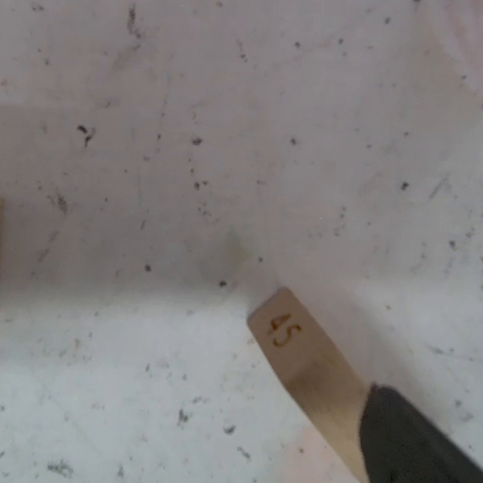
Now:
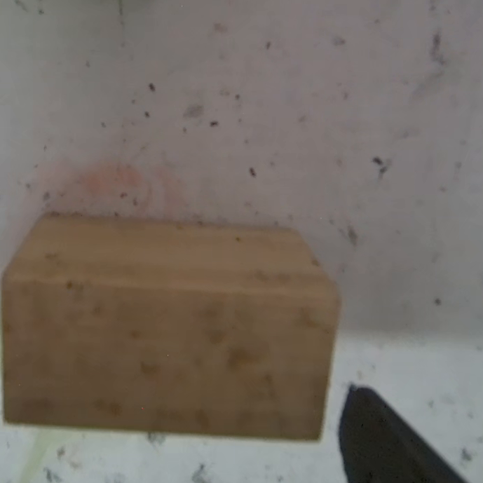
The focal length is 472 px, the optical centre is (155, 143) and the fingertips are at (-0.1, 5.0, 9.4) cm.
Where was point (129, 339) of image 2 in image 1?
out of view
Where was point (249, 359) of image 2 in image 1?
out of view
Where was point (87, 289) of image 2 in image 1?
out of view
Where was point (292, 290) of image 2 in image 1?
out of view
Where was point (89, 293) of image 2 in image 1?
out of view
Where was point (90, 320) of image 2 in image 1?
out of view
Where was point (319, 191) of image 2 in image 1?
[25, 157]
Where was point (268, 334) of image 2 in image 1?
out of view
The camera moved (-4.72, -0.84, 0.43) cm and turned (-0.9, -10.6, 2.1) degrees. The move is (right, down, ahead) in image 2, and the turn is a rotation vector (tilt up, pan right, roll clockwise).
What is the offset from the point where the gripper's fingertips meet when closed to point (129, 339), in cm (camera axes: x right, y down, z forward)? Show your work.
Match in image 1: out of view, so can't triangulate
Depth ~ 9.0 cm
Right of the camera ~ -0.5 cm
Down from the camera ~ 3.5 cm
Offset = (right, down, depth) - fingertips = (-0.5, 3.5, 9.0) - (-0.1, 5.0, 9.4) = (-0.4, -1.5, -0.4) cm
Between the fingers? maybe
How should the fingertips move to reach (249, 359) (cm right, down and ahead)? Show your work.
Match in image 1: out of view, so can't triangulate
Depth ~ 9.0 cm
Right of the camera ~ 1.8 cm
Down from the camera ~ 3.8 cm
Offset = (right, down, depth) - fingertips = (1.8, 3.8, 9.0) - (-0.1, 5.0, 9.4) = (1.9, -1.2, -0.4) cm
Between the fingers? maybe
